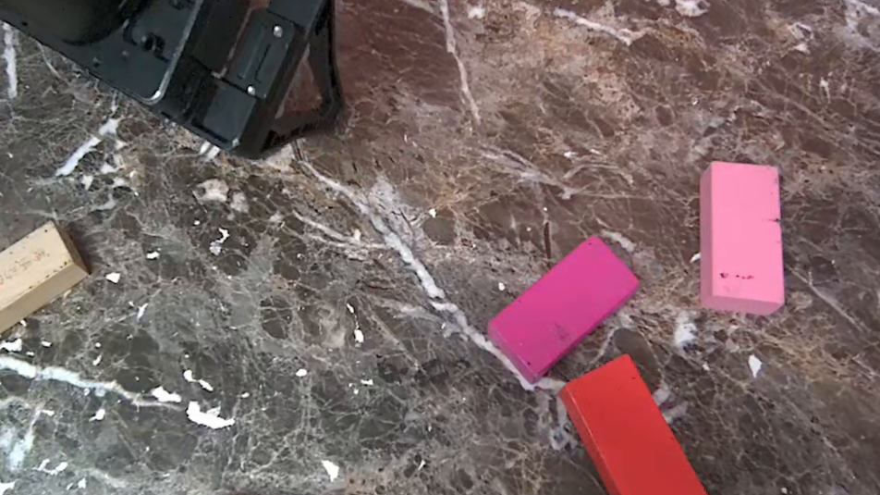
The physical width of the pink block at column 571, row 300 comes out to 2.9 centimeters.
